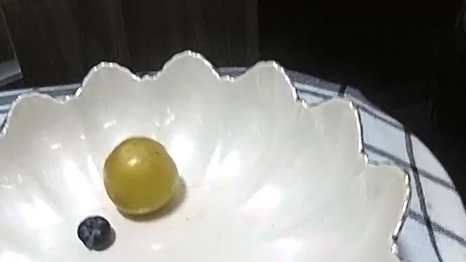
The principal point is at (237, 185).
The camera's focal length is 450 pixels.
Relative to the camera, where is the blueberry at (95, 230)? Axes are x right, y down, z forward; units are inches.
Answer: (-3.6, 0.8, 10.5)
